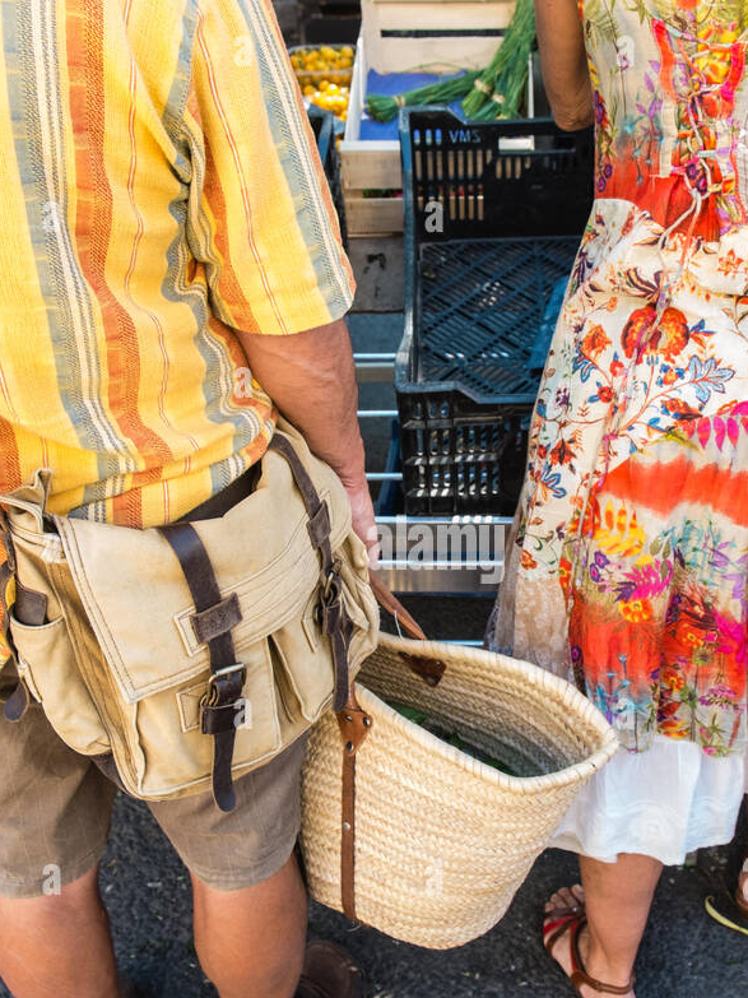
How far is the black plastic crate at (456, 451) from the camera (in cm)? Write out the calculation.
Edge pixels: (400, 451), (527, 451)
Physical size ≈ 22.3 cm
Size in pixels = 527 - 400 = 127 px
Focal length ≈ 1140 px
Distance = focal length * physical size / size in pixels = 1140 * 22.3 / 127 = 200.2 cm
